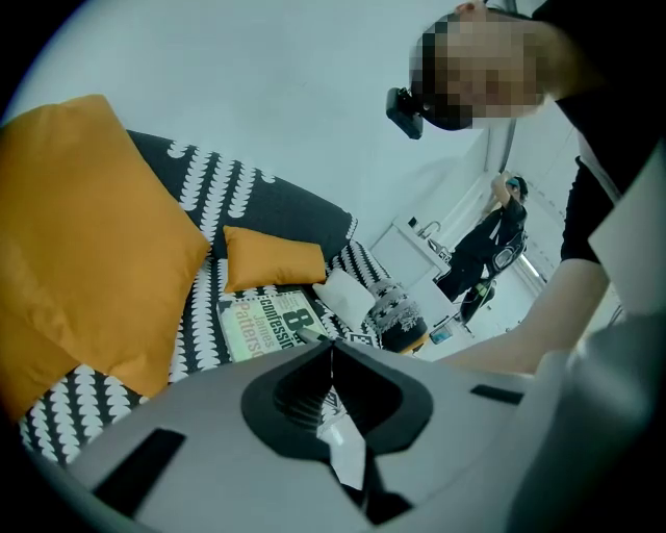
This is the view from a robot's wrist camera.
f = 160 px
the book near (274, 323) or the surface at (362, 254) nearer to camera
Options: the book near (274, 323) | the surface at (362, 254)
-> the book near (274, 323)
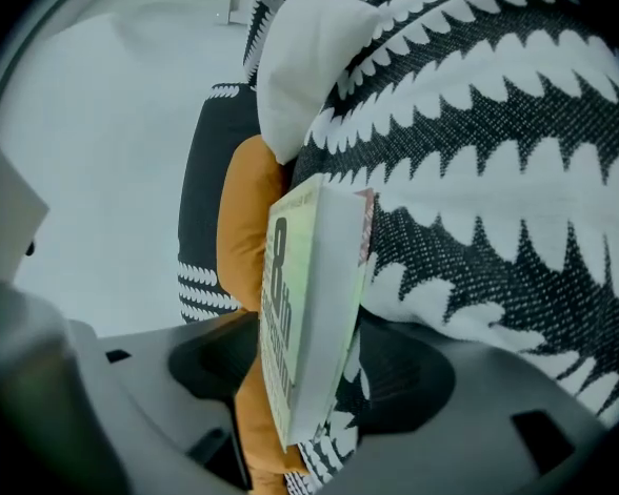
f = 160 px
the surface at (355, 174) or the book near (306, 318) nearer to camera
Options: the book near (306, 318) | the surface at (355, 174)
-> the book near (306, 318)
